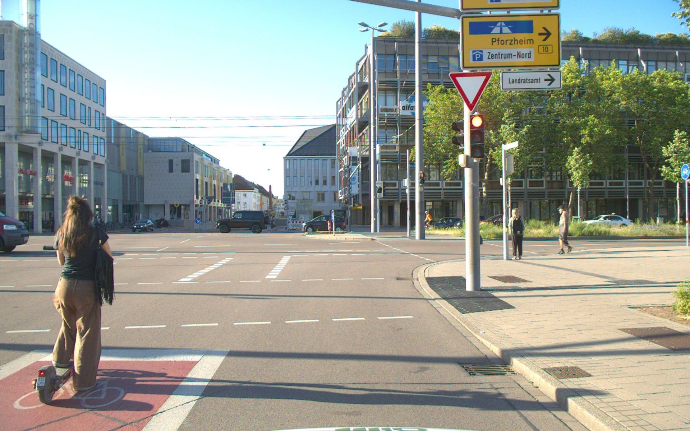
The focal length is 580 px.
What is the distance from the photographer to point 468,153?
201 ft

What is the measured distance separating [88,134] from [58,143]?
384 inches

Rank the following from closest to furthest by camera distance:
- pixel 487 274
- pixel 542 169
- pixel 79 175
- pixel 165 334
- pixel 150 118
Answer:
pixel 165 334, pixel 487 274, pixel 150 118, pixel 542 169, pixel 79 175

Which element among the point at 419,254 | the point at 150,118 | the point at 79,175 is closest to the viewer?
the point at 419,254

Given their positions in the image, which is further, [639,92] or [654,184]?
[654,184]

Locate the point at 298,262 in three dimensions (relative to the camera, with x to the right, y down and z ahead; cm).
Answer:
(-160, 148, 1774)

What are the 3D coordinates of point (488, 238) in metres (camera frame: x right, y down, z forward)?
(6.91, 1.25, 28.98)

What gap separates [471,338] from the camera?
23.4 ft

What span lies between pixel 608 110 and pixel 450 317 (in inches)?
2243

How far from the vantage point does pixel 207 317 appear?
8409mm

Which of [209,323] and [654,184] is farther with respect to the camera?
[654,184]

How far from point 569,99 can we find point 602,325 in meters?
68.1

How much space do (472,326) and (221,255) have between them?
13752 millimetres

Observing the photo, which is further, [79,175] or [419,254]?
[79,175]

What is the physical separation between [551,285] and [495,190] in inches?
2258

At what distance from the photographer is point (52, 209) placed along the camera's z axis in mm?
78974

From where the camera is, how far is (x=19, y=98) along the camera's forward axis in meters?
61.3

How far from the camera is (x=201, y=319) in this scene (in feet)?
27.4

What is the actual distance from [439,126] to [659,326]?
170 feet

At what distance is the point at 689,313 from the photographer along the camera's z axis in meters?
8.01

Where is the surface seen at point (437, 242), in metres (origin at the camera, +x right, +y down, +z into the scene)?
(3.95, 1.34, 26.48)

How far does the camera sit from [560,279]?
12577 millimetres

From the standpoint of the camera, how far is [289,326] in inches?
305
